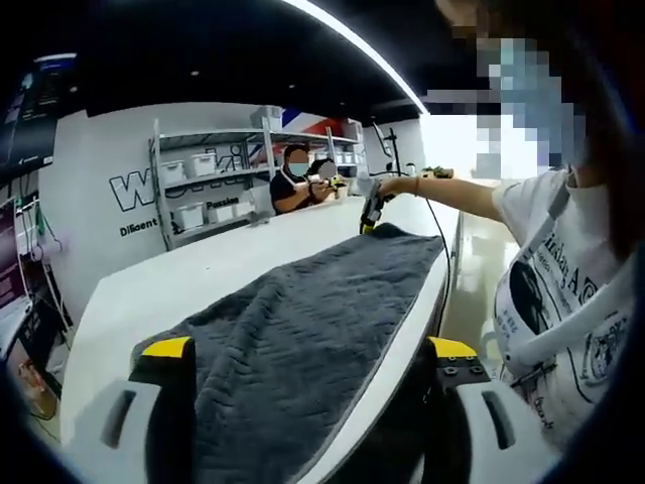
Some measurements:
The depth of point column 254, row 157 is 3.2 m.
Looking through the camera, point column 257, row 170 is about 2.6 m away.
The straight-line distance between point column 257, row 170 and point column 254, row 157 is 0.8 m.
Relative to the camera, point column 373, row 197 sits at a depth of 0.6 m.
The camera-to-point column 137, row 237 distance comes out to 1.9 m.
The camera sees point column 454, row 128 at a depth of 4.1 m.
